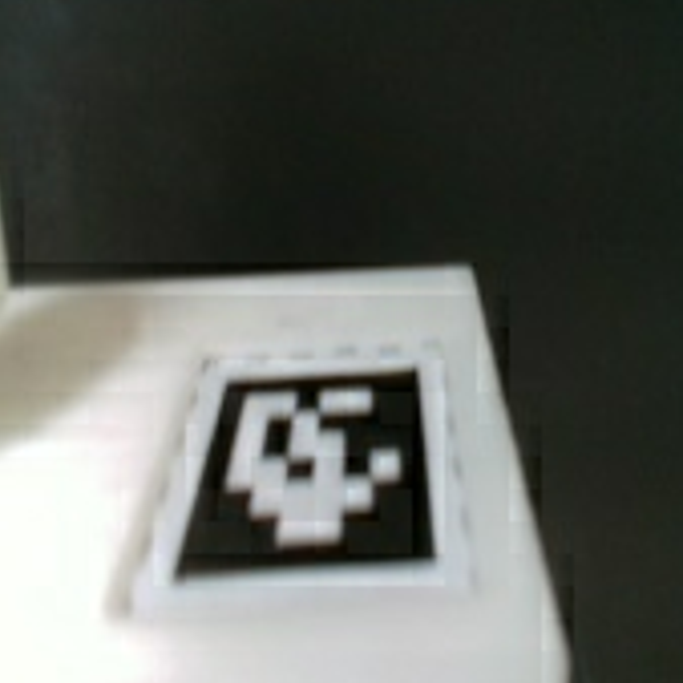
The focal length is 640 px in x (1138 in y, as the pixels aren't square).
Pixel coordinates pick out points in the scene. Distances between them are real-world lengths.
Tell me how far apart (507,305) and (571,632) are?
2.22 inches

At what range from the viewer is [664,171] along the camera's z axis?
14.5 cm

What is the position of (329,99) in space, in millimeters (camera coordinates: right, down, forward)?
(-3, -30, 142)

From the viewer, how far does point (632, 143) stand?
144 mm

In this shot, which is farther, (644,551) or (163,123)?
(644,551)

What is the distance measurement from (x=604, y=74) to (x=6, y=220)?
135mm

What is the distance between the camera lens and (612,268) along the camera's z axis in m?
0.149

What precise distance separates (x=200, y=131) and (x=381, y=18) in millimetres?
43

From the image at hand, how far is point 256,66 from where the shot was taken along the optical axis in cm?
14.1

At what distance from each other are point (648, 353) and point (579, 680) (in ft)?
0.180

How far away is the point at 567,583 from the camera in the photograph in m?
0.166

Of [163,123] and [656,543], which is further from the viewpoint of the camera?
[656,543]

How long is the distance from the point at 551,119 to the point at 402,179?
35 mm

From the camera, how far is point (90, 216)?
0.148 metres

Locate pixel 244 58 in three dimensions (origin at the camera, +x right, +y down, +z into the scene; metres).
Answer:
(-0.021, -0.035, 0.141)

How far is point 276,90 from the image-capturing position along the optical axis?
142 millimetres

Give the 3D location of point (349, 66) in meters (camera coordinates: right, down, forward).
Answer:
(0.002, -0.034, 0.141)

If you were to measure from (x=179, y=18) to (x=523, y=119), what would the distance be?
3.02 inches

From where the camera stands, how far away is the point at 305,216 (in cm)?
14.7

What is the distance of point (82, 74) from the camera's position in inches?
5.58

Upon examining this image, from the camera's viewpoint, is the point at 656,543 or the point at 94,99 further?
the point at 656,543
